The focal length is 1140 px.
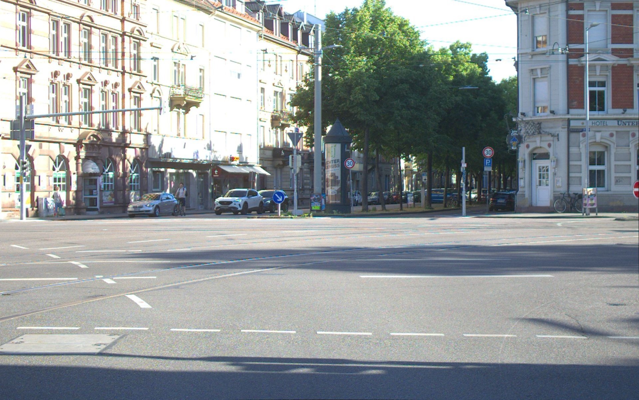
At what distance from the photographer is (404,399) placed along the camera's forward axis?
25.6 ft

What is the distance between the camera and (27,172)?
61.1m

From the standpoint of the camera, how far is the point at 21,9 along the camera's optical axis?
198 ft

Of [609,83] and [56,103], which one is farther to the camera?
[56,103]

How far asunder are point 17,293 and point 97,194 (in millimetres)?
56127

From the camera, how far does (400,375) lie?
8752 mm

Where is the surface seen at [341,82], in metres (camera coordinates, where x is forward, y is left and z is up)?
(68.80, -1.48, 6.81)

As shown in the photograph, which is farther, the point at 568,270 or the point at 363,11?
the point at 363,11

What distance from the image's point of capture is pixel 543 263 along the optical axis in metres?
19.9

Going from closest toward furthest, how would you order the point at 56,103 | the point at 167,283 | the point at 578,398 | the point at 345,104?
the point at 578,398 < the point at 167,283 < the point at 56,103 < the point at 345,104

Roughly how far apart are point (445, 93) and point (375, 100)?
14.6 feet

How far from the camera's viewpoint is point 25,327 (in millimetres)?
10908

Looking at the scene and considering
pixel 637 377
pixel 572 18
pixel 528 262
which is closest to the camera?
pixel 637 377

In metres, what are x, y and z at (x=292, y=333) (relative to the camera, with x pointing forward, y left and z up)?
(10.88, 0.24, -1.30)

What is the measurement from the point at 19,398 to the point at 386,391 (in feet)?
8.33

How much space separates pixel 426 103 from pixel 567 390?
61.2 meters

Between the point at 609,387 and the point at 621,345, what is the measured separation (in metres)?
2.17

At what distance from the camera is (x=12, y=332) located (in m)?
10.7

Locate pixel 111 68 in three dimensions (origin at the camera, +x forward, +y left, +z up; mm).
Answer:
(70696, 12765, 7865)

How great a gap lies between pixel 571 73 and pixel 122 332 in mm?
49660

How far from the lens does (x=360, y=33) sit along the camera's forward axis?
2676 inches

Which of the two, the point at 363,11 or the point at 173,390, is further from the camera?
the point at 363,11

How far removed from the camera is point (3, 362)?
882cm
